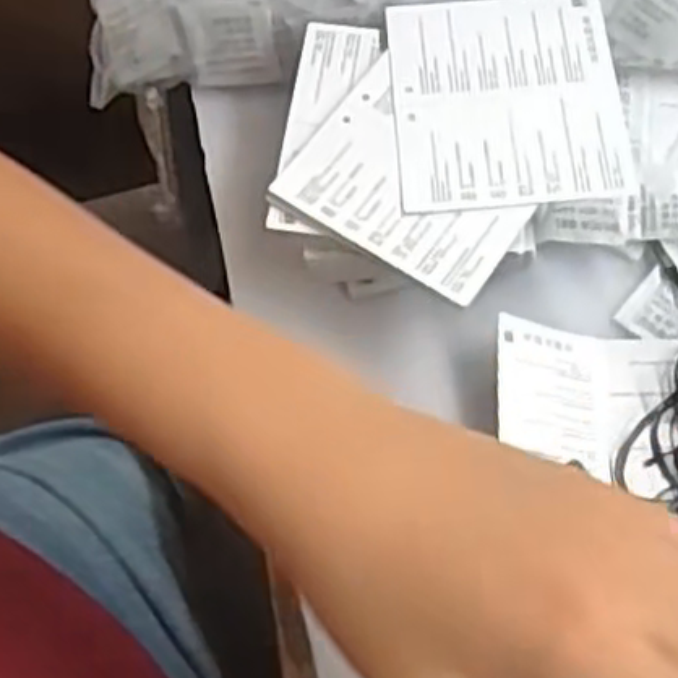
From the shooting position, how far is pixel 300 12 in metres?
0.458

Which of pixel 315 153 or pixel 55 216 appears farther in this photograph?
pixel 315 153

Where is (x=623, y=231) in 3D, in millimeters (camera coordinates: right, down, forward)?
(118, -45, 438)

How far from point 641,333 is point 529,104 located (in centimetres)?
10.2

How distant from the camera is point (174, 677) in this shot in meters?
0.413

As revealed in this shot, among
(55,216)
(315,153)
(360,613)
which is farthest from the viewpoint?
(315,153)

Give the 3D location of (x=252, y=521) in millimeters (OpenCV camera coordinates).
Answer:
(-21, 44, 274)

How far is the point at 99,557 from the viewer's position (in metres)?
0.437

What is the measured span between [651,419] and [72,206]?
22.7 cm

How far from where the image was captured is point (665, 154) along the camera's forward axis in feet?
1.486

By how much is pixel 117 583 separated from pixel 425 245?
176 millimetres

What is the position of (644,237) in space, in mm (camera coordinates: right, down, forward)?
(127, -42, 439)

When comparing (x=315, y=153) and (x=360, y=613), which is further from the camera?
(x=315, y=153)

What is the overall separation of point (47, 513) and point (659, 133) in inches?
11.86

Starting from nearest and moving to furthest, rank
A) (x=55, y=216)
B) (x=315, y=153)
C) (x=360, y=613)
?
(x=360, y=613), (x=55, y=216), (x=315, y=153)

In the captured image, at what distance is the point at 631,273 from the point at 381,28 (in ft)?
0.483

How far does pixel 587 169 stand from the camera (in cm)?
40.5

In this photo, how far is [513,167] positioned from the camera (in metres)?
0.406

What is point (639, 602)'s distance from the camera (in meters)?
0.253

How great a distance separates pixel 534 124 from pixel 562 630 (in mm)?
228

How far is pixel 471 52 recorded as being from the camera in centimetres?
43.4

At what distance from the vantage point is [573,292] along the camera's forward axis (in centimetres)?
43.8
